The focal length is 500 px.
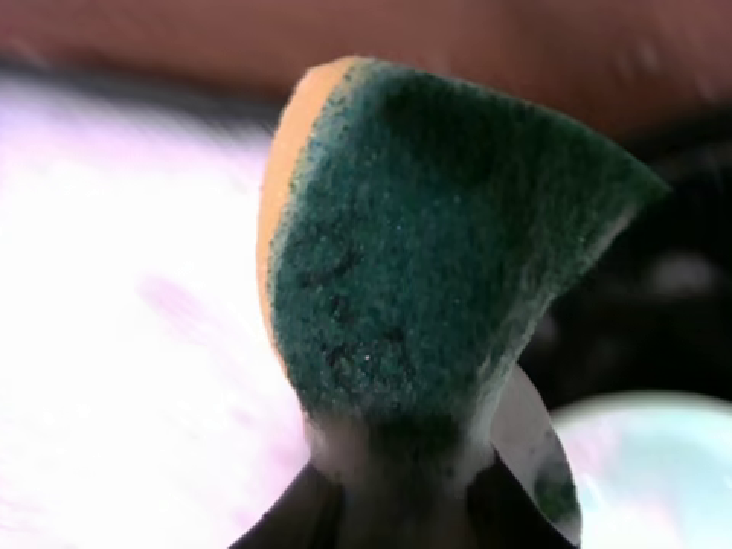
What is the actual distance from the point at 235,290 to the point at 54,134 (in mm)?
95

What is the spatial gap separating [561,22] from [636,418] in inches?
6.62

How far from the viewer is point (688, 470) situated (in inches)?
6.78

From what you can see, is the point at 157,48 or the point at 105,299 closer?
the point at 105,299

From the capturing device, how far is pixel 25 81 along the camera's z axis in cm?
19.9

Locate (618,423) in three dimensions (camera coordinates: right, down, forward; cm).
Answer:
(9.4, 5.5, 17.5)

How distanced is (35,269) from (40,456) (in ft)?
0.229

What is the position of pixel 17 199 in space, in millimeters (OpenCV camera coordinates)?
(-134, -29, 201)

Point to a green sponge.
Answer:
[418,243]

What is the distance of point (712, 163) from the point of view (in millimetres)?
181

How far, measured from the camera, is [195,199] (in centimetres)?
18.9

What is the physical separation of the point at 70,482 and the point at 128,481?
2.1 centimetres

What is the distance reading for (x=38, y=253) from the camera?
20.1cm

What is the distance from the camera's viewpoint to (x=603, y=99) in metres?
0.201

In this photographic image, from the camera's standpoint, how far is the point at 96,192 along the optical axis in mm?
197

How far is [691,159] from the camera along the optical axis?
0.182 meters

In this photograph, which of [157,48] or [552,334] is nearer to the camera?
[552,334]
